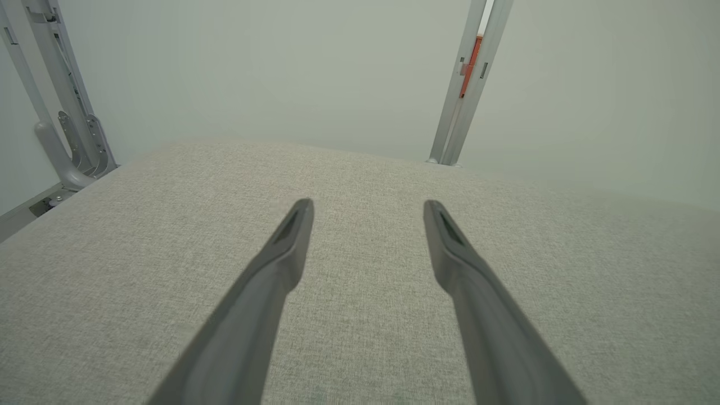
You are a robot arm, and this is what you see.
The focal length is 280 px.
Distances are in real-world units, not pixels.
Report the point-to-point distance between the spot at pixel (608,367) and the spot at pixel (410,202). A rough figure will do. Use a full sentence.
The real-world distance between the spot at pixel (608,367) and the spot at pixel (410,202) is approximately 216 millimeters.

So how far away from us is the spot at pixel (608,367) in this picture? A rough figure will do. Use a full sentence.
Along the camera's viewing axis, the spot at pixel (608,367) is 187 millimeters out.

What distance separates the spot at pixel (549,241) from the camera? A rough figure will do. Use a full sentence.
Along the camera's viewing axis, the spot at pixel (549,241) is 293 millimeters out.

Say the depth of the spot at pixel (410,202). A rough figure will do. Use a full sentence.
The spot at pixel (410,202) lies at roughly 325 millimeters from the camera.

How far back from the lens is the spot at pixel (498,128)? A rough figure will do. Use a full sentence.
The camera is separated from the spot at pixel (498,128) by 691 millimeters.

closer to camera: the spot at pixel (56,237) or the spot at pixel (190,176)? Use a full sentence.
Comparing the spot at pixel (56,237) with the spot at pixel (190,176), the nearer to the camera is the spot at pixel (56,237).

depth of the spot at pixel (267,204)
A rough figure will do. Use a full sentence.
Seen from the camera, the spot at pixel (267,204) lies at a depth of 295 millimeters.

